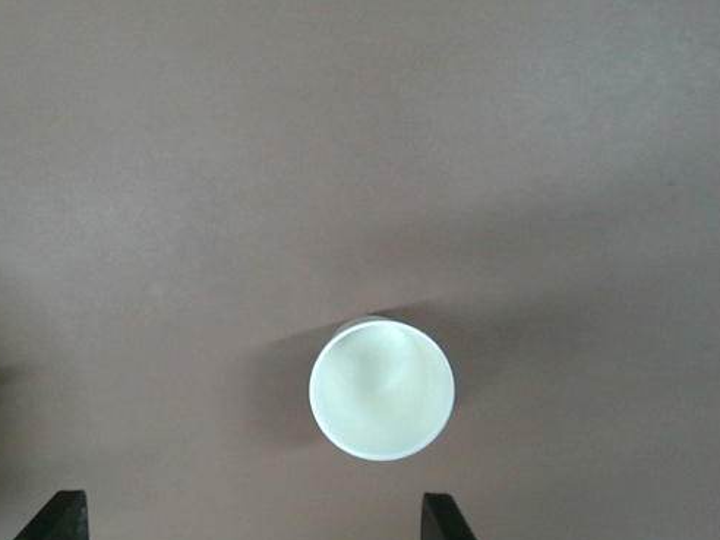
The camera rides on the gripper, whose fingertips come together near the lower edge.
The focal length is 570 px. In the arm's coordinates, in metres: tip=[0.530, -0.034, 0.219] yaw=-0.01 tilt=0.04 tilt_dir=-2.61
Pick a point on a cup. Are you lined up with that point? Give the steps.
Cup: at (381, 387)
Spot straight below the gripper: (287, 364)
Offset right in the picture ≈ 0.062 m
Offset up in the picture ≈ -0.015 m
Picture right, in the arm's axes = (cos(yaw), sin(yaw)) = (cos(-0.01), sin(-0.01)) = (1.000, -0.010)
Picture up, in the arm's axes = (-sin(yaw), cos(yaw)) = (0.010, 1.000)
Move = offset right · picture right + offset up · picture up = 0.062 · (1.000, -0.010) + (-0.015) · (0.010, 1.000) = (0.062, -0.016) m
New position = tip + move = (0.530, -0.034) + (0.062, -0.016) = (0.592, -0.050) m
Distance to move = √(0.062² + (-0.016)²) = 0.064 m
Lined up (within 0.02 m)? 0.064 ≥ 0.02, so no
